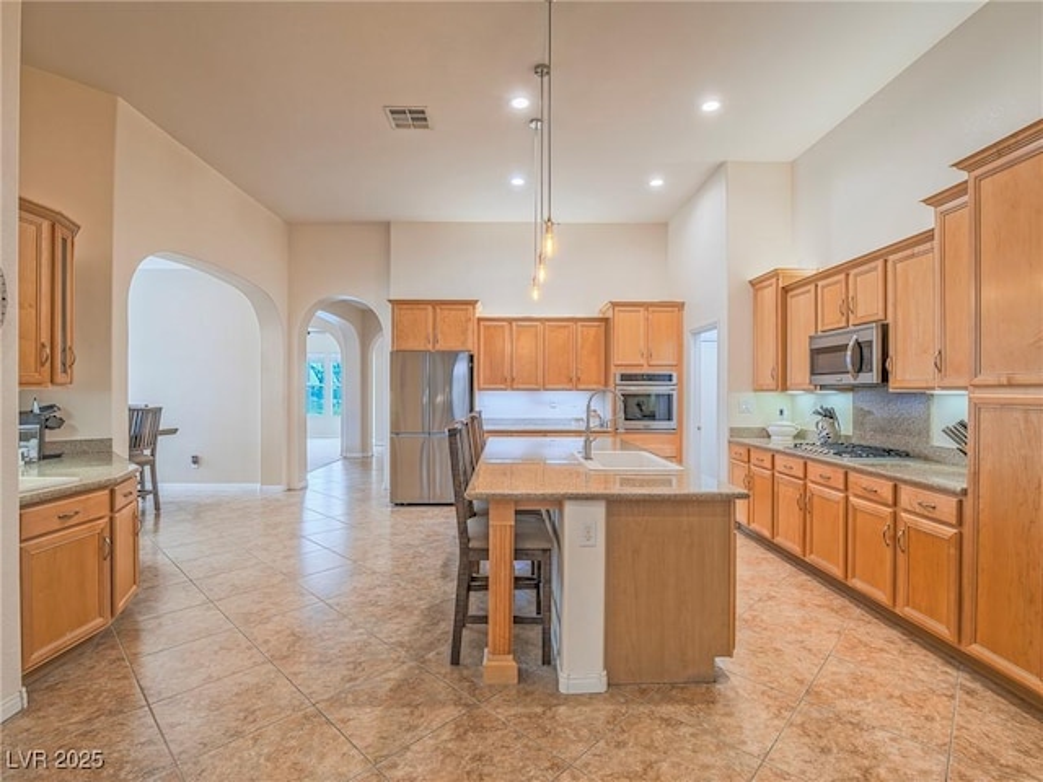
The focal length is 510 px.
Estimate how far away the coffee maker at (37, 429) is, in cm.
309.4
